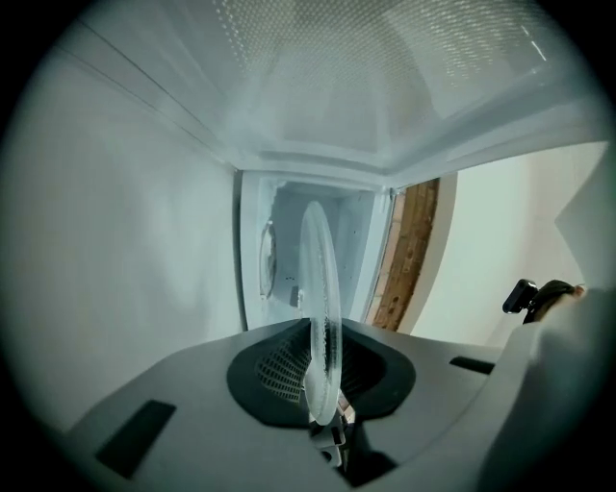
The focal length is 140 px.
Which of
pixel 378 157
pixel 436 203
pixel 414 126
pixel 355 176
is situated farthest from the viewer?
pixel 436 203

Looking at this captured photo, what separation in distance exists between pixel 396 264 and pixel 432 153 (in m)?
0.622

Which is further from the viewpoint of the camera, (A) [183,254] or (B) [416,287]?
(B) [416,287]

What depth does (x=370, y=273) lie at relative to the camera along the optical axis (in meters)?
0.234

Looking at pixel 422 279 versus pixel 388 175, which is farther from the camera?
pixel 422 279

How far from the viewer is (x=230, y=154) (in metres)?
0.165

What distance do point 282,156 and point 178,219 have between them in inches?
5.73

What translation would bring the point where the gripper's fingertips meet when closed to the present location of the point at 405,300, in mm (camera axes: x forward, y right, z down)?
(535, 466, 227)

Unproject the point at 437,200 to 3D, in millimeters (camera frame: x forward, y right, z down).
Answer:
(517, 554, -202)

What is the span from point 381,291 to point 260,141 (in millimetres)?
726

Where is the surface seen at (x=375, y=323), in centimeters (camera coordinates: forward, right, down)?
(69.4, 33.9, 42.0)

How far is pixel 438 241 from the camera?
500mm

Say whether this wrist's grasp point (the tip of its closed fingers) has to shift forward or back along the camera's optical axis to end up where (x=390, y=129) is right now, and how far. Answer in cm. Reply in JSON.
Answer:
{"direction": "back", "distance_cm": 2.4}

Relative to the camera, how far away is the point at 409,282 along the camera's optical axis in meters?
0.649

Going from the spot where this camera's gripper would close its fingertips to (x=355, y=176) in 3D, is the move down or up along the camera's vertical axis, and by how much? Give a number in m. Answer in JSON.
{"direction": "up", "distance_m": 0.149}

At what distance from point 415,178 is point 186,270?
0.301m

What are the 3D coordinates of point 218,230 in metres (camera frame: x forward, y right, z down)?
(0.212, -0.154, -0.025)

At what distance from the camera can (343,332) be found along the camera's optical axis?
0.280 feet

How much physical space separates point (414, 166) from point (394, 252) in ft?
1.830

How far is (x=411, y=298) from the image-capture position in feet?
1.953

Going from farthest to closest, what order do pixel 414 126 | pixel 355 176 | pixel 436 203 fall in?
pixel 436 203, pixel 355 176, pixel 414 126

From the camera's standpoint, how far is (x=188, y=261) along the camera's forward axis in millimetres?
152

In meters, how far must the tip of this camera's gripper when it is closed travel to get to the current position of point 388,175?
0.172

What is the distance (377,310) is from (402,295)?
15.4 cm

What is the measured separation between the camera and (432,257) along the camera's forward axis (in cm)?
52.0

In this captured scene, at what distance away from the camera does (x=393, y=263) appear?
61.8 centimetres

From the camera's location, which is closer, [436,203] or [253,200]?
[253,200]
